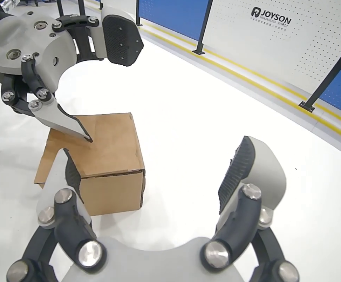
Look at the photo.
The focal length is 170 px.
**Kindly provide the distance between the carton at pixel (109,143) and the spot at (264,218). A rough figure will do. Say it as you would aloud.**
Five inches.

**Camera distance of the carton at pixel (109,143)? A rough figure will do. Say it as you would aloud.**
Six inches.

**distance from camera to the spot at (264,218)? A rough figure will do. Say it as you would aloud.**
Three inches.

